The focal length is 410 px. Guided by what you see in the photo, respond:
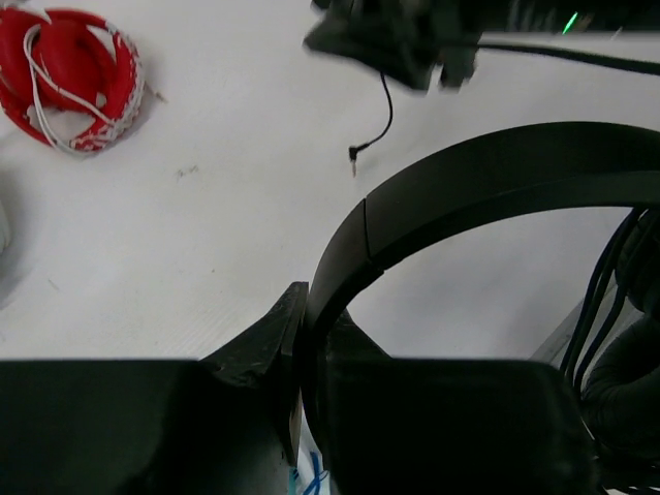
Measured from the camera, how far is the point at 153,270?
410 millimetres

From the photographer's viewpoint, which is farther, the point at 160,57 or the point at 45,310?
the point at 160,57

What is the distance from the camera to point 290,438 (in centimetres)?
8.9

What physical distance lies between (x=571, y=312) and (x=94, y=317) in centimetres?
47.9

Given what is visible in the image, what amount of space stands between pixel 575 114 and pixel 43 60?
565 millimetres

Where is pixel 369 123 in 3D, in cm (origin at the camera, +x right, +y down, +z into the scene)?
(4.4, -14.0, 45.9)

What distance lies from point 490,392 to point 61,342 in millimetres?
458

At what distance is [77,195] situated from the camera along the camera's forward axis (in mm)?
429

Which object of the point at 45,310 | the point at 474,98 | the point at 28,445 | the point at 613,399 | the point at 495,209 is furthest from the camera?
the point at 474,98

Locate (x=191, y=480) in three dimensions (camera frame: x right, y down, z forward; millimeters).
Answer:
(-13, 23, 39)

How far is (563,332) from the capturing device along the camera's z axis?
404mm

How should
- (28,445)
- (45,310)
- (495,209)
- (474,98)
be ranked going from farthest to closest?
(474,98)
(45,310)
(495,209)
(28,445)

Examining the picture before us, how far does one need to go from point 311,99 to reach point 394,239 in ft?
1.390

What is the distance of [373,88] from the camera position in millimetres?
471

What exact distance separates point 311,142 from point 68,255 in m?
0.280

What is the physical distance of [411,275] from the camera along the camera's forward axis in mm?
415

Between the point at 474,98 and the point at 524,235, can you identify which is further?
the point at 474,98

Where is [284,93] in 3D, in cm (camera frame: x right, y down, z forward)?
(-5.2, -17.7, 46.7)

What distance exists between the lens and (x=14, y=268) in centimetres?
40.7

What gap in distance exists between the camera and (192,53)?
0.478 m

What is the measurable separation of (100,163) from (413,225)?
1.501ft

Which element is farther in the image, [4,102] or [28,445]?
[4,102]

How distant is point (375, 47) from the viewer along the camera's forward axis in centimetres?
20.3
